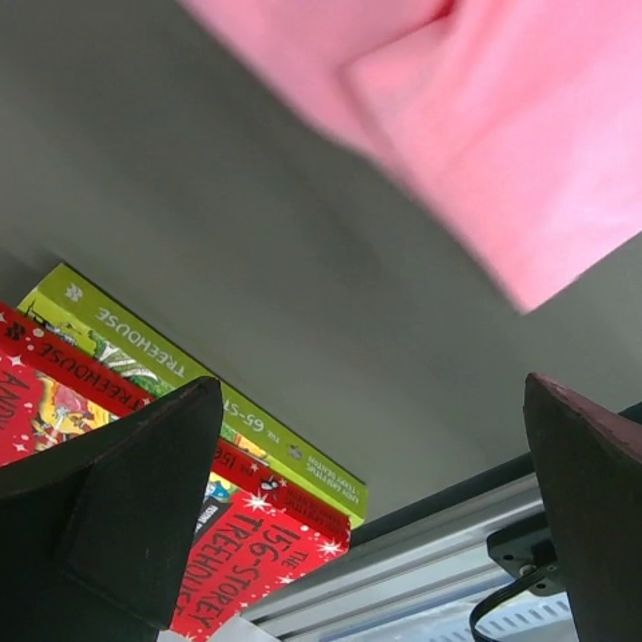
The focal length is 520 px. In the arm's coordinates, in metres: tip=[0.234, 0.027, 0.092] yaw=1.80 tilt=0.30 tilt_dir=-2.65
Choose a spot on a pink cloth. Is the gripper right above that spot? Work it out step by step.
Pink cloth: pixel (551, 126)
Spot straight below the gripper: (387, 259)
Error right in the image: about 0.057 m
Error up in the image: about 0.055 m
Image right, in the arm's axes = (cos(yaw), sin(yaw)) = (cos(1.80), sin(1.80)) = (-0.227, 0.974)
Image up, in the arm's axes = (-sin(yaw), cos(yaw)) = (-0.974, -0.227)
Move = error right * image right + error up * image up = 0.057 * (-0.227, 0.974) + 0.055 * (-0.974, -0.227) = (-0.067, 0.043) m
Goal = tip + move = (0.234, 0.027) + (-0.067, 0.043) = (0.167, 0.070) m
Length of the move = sqrt((-0.067)^2 + 0.043^2) = 0.080 m
Lined up (within 0.02 m)? 0.080 >= 0.02, so no
